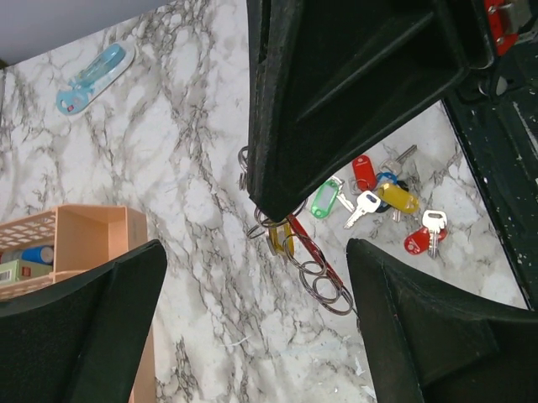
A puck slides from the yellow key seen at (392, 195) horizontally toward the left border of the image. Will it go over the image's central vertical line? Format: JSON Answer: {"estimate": "yes"}
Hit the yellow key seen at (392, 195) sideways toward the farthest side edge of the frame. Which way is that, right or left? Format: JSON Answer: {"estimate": "left"}
